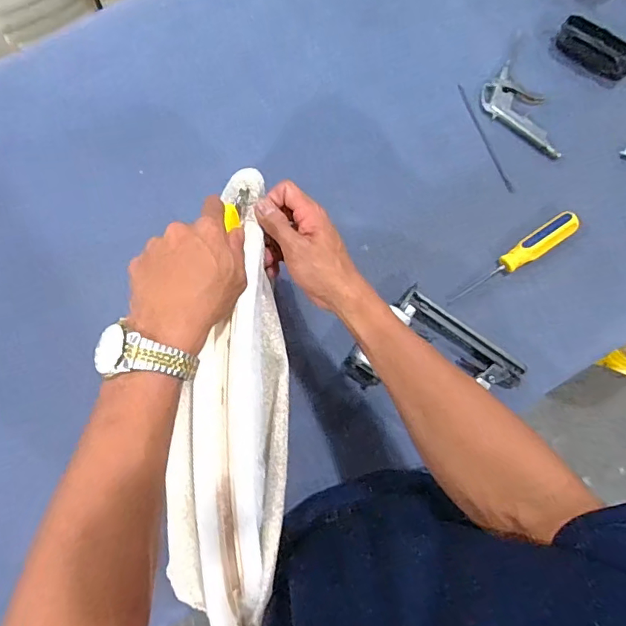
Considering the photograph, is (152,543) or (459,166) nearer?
(152,543)

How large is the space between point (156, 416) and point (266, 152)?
1.469 ft

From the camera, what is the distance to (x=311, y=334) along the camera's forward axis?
2.093ft

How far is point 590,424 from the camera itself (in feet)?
4.676

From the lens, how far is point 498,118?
0.659 m

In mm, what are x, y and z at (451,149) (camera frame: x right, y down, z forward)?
(193, -230, 656)

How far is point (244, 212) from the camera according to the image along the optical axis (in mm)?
454

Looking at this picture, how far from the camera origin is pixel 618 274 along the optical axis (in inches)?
26.71

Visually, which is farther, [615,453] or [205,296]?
[615,453]

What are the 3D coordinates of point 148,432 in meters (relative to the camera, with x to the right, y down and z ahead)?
(-0.099, 0.070, 0.298)

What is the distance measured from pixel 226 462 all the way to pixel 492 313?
39.3 centimetres

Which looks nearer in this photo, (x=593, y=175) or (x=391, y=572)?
(x=391, y=572)

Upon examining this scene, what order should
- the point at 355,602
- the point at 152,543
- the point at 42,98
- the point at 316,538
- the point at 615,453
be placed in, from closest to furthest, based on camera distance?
the point at 152,543, the point at 355,602, the point at 316,538, the point at 42,98, the point at 615,453

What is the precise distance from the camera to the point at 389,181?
65.8 centimetres

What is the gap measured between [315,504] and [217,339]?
0.252 m

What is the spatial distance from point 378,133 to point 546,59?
0.270 metres

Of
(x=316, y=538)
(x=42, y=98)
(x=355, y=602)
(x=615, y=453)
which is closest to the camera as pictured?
(x=355, y=602)

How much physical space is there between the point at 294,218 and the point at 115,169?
32.5cm

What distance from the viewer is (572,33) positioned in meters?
0.675

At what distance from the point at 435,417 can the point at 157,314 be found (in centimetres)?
23.0

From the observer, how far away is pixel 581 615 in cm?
27.3

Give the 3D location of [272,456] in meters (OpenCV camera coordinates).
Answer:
(-0.036, 0.125, 0.442)

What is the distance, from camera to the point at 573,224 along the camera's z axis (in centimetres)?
63.6
